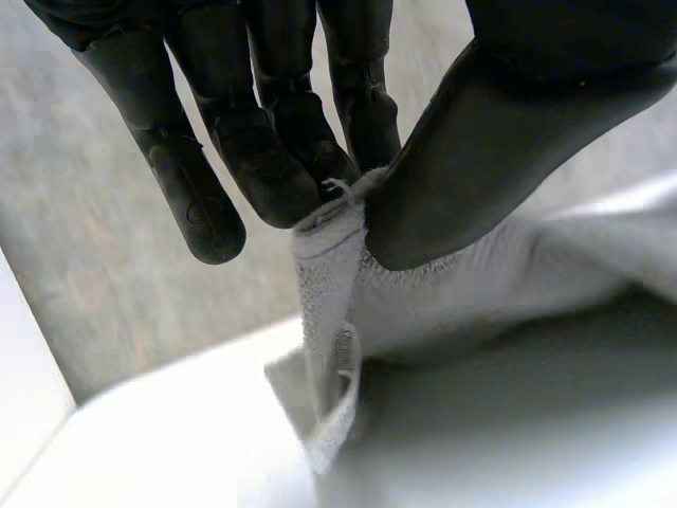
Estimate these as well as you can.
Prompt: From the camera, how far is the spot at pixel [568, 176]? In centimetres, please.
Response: 66.4

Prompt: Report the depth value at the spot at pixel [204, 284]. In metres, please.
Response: 0.548

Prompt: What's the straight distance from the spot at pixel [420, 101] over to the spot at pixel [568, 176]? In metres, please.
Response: 0.279

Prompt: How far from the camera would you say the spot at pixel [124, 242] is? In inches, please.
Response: 20.4

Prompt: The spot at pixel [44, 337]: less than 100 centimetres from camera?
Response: yes

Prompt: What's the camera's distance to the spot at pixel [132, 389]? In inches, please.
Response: 19.9

